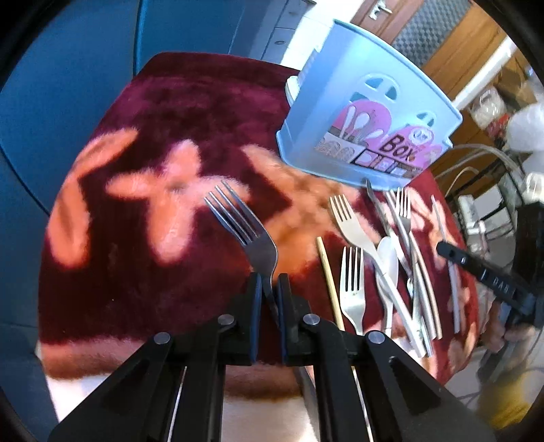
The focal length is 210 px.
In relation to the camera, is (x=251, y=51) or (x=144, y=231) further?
(x=251, y=51)

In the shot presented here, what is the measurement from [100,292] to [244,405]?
10.5cm

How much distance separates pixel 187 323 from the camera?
3.89 inches

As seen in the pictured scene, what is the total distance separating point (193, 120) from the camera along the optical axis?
17.7 centimetres

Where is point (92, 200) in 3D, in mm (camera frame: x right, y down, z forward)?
(-125, -19, 105)

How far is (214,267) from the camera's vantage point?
0.120 metres

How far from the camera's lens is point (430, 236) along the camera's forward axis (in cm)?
22.8

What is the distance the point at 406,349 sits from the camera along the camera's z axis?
0.444 ft

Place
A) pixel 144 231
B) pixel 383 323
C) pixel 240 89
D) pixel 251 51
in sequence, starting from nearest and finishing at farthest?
pixel 144 231, pixel 383 323, pixel 240 89, pixel 251 51

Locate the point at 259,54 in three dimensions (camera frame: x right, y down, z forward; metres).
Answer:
(-0.068, -0.971, 0.884)

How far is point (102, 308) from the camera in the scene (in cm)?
8.1

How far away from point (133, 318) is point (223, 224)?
0.083 metres

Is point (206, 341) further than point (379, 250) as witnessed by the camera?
No

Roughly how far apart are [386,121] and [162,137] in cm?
19.1

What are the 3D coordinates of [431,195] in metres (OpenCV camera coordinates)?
(0.297, -0.058, 0.301)

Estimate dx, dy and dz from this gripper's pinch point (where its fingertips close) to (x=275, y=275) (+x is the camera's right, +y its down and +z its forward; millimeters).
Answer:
(3, -3, 1)

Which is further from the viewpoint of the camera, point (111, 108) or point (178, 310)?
point (111, 108)

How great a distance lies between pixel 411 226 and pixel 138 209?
0.928 ft

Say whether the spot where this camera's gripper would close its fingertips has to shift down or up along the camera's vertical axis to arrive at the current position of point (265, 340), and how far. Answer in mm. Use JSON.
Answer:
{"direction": "down", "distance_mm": 32}

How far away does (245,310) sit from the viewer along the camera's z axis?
8.3cm

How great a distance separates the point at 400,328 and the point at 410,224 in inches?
4.95

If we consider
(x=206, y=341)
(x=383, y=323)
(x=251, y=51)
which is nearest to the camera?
(x=206, y=341)

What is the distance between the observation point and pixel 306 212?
16.7cm

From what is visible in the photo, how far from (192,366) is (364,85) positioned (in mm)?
181

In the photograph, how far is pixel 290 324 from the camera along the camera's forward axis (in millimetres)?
77

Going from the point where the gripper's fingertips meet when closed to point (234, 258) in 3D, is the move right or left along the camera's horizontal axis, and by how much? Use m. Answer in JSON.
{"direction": "left", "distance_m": 0.023}

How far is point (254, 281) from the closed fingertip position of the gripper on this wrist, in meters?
0.025
